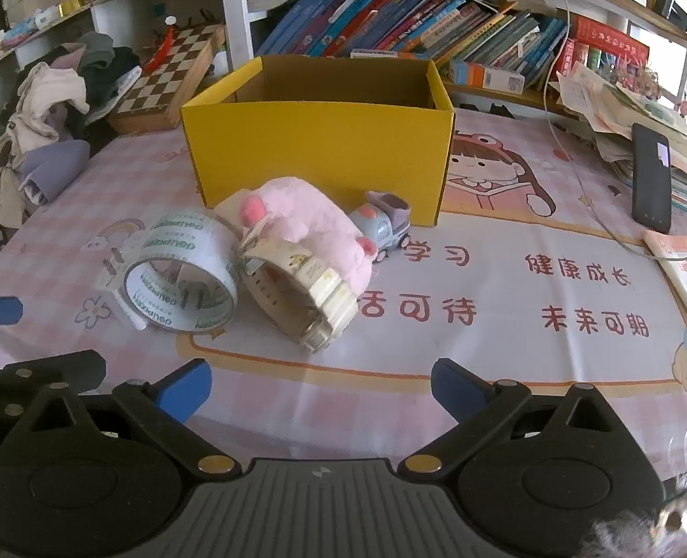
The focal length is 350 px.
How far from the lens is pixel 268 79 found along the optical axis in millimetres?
430

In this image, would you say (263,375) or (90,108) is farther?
(90,108)

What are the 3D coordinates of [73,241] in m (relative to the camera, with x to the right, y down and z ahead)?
(-0.317, -0.045, 0.325)

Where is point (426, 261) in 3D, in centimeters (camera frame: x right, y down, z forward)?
(7.3, -1.5, 30.3)

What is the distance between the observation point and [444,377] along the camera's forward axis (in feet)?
0.41

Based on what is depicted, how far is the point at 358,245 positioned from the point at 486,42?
0.60 m

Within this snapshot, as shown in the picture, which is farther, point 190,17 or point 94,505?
point 190,17

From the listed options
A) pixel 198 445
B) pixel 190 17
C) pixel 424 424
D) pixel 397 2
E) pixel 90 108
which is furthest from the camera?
pixel 190 17

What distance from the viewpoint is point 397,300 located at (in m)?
0.27

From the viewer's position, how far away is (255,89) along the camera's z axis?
412 mm

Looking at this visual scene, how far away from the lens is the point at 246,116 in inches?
10.60

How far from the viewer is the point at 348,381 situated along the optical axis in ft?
0.74

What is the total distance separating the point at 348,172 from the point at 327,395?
7.38 inches

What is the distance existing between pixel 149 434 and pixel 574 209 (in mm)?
467

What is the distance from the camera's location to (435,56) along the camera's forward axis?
1.929 ft

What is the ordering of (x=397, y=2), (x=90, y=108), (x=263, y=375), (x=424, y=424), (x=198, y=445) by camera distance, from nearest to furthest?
(x=198, y=445), (x=424, y=424), (x=263, y=375), (x=90, y=108), (x=397, y=2)

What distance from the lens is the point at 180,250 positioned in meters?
0.20

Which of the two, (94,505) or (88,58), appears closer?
(94,505)

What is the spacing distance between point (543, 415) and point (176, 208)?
386 mm

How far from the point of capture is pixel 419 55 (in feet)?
1.90

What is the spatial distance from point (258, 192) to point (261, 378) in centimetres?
12.6

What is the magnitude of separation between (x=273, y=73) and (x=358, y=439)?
1.498ft

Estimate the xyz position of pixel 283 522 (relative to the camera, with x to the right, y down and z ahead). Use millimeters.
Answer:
(-8, 36, 42)
